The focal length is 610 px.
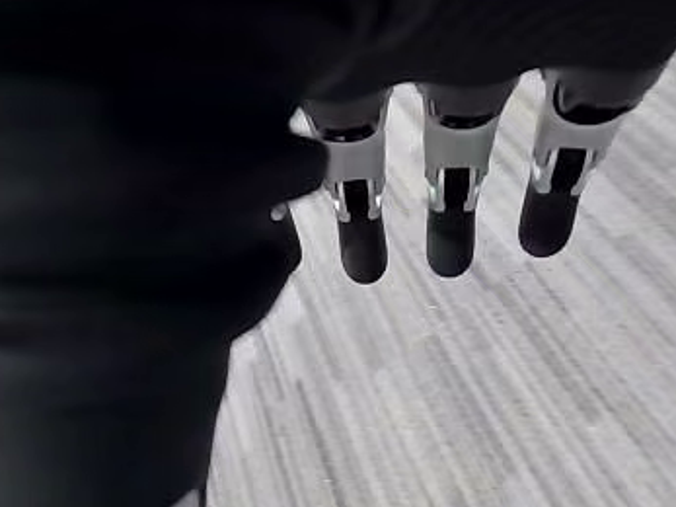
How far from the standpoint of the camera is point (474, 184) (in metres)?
0.173

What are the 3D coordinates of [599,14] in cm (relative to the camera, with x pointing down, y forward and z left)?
(-2.8, 8.0, -3.2)

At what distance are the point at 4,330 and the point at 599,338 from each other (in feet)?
2.340

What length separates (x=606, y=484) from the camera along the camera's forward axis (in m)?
0.584

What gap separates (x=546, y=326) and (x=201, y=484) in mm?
706

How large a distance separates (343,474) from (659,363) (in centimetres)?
38.7

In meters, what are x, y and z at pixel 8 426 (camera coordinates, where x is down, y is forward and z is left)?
(0.015, 0.051, 0.028)

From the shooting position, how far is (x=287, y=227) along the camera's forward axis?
0.222ft

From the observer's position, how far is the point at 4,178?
49 millimetres

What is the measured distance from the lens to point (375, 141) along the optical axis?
0.510 ft

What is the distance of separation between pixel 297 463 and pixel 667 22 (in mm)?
785

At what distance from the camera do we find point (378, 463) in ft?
2.385

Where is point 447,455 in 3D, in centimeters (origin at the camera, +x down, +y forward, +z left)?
(23.3, 68.4, -12.7)

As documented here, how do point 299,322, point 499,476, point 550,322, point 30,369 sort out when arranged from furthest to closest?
point 299,322 > point 550,322 > point 499,476 > point 30,369

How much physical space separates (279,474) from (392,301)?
0.942 ft

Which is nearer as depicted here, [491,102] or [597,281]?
[491,102]

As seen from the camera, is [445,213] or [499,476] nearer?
[445,213]

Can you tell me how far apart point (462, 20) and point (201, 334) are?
0.049 metres

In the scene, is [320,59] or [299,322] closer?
[320,59]

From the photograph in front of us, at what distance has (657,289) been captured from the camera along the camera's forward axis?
0.687 metres

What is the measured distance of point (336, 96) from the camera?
101 millimetres

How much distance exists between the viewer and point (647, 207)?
2.471 feet

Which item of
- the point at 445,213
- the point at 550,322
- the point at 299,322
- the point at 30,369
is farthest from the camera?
the point at 299,322
